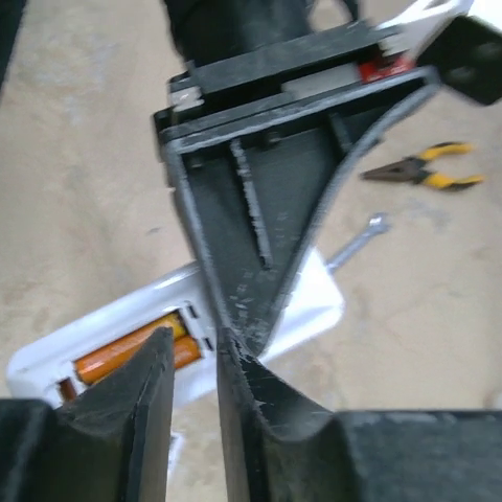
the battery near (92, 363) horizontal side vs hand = Left
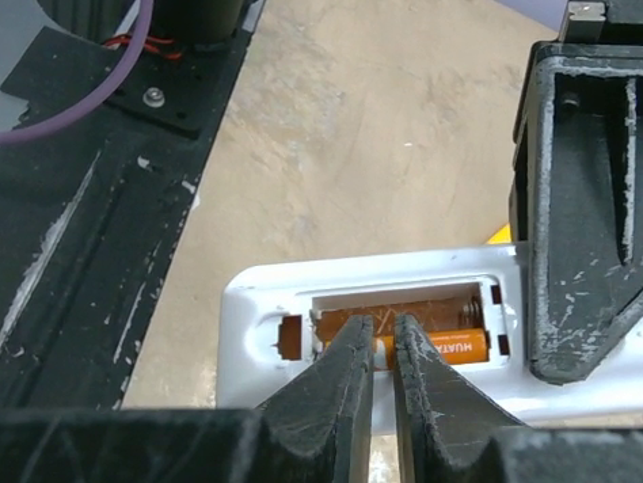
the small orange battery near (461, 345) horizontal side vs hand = Right
